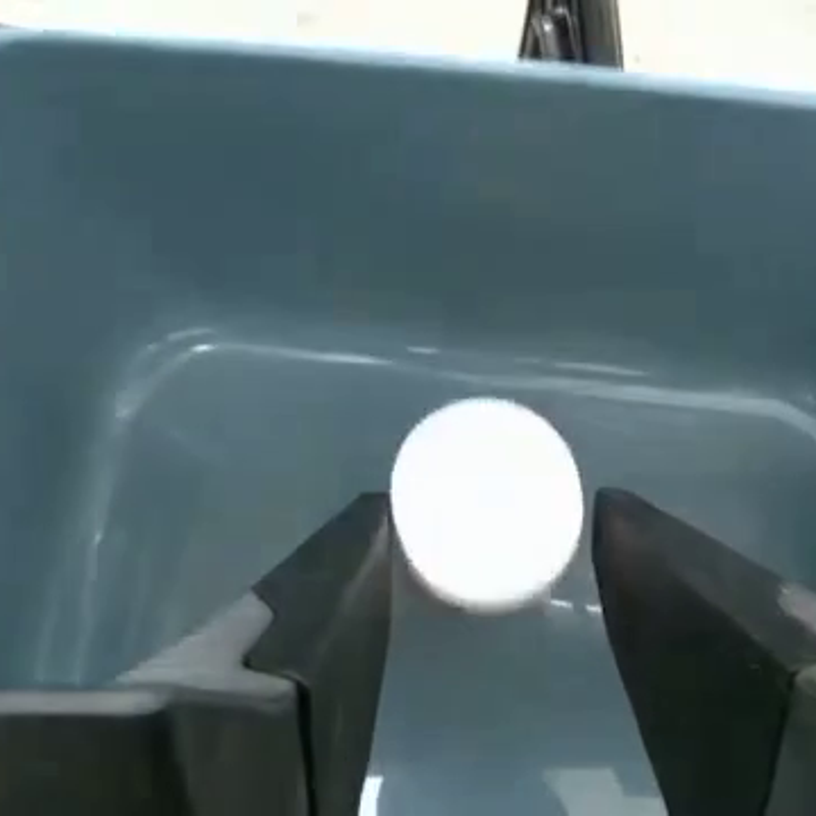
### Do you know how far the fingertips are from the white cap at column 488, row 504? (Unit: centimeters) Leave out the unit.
0.9

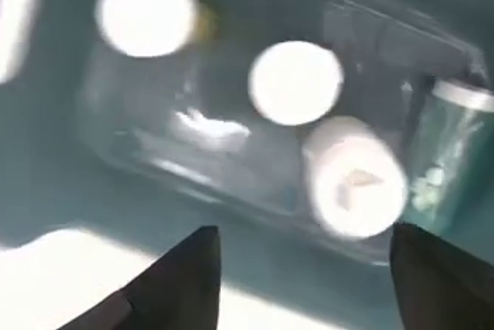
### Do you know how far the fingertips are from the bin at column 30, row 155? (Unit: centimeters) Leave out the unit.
12.9

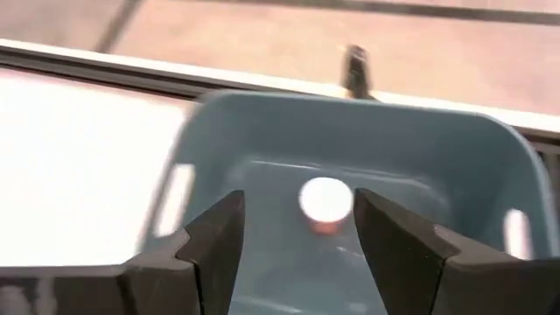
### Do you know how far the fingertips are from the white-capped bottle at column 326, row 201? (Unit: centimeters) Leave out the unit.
6.1

